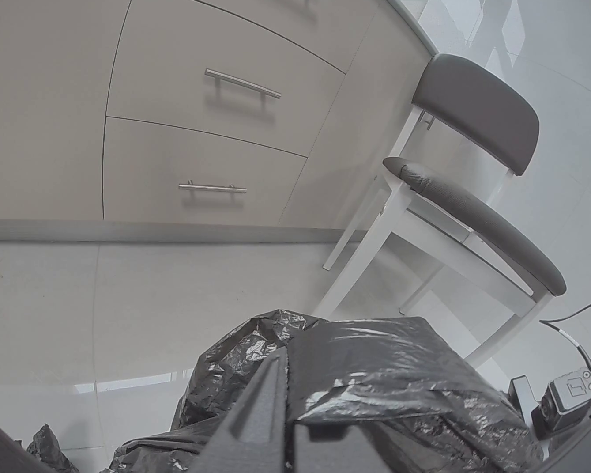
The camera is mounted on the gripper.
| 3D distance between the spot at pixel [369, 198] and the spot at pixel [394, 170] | 0.39 metres. |
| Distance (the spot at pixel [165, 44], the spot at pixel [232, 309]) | 0.54 metres. |
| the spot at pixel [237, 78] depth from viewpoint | 0.34 metres. |
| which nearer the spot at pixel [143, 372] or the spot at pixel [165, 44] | The spot at pixel [165, 44]. |
